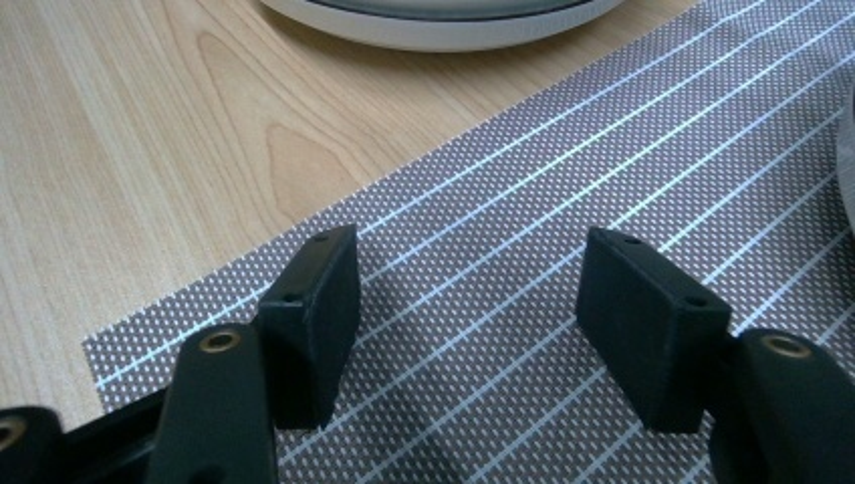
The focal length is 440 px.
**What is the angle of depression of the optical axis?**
60 deg

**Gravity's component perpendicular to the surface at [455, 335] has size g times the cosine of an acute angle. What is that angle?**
0 deg

